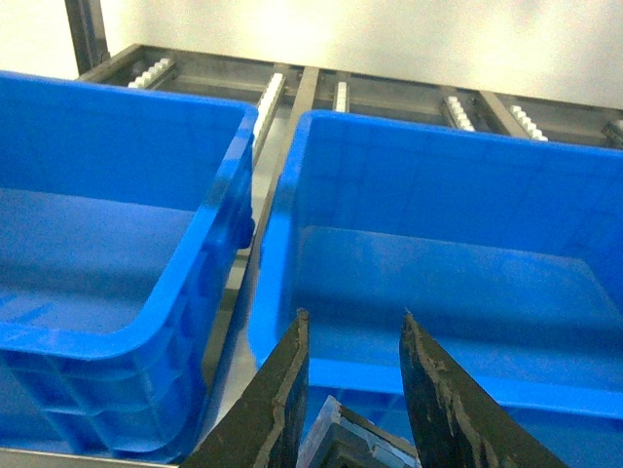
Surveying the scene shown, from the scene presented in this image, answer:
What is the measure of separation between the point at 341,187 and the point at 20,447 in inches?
14.90

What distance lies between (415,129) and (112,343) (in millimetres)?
359

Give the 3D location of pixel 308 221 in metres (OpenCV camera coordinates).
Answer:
(-0.013, -0.032, 0.520)

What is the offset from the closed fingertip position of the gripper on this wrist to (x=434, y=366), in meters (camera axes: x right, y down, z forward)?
(0.014, 0.001, -0.022)

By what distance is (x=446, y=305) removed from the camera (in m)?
0.461

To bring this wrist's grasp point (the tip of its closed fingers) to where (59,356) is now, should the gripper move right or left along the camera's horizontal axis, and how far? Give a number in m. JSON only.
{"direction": "left", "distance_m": 0.133}

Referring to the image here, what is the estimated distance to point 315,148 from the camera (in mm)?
449

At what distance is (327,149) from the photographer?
17.74 inches

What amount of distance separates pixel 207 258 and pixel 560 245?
469mm

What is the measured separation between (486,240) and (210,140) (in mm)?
374

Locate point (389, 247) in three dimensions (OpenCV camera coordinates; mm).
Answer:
(94, 1, 515)

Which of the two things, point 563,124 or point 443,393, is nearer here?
point 443,393

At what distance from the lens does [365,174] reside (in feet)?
1.539

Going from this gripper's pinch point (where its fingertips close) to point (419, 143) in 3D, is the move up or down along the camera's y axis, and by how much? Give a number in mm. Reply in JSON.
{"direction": "up", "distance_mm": 138}

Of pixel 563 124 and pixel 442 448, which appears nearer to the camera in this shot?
pixel 442 448

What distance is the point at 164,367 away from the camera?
245 millimetres

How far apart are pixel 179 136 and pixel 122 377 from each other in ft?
1.025

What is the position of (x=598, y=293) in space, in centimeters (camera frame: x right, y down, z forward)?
(35.5, 6.0, 49.8)

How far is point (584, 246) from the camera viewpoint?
1.725 feet

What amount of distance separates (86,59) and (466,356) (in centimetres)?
94.1

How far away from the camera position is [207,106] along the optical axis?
423 mm

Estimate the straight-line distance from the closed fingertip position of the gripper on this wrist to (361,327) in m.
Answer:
0.332

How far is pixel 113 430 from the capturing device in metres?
0.268

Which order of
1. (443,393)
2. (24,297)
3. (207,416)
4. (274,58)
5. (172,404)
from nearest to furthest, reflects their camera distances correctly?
1. (443,393)
2. (172,404)
3. (207,416)
4. (24,297)
5. (274,58)

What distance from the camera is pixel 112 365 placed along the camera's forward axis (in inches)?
8.03

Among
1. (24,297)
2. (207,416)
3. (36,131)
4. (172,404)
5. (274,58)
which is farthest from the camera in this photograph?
(274,58)

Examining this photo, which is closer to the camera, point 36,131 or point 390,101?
point 36,131
